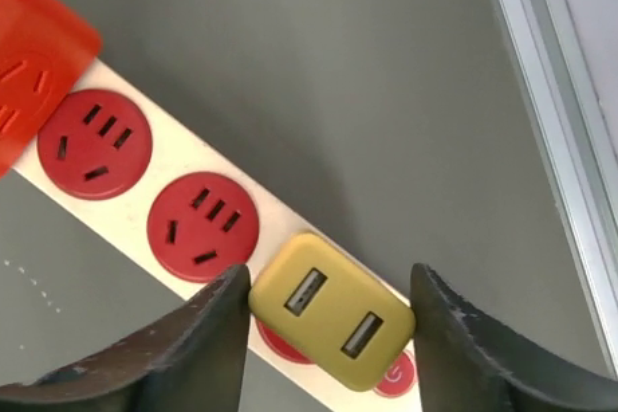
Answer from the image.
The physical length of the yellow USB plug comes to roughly 1.5 inches.
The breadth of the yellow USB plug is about 1.0 inches.
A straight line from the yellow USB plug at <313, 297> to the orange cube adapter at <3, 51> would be 3.9 inches long.
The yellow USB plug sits 5.2 inches from the camera.
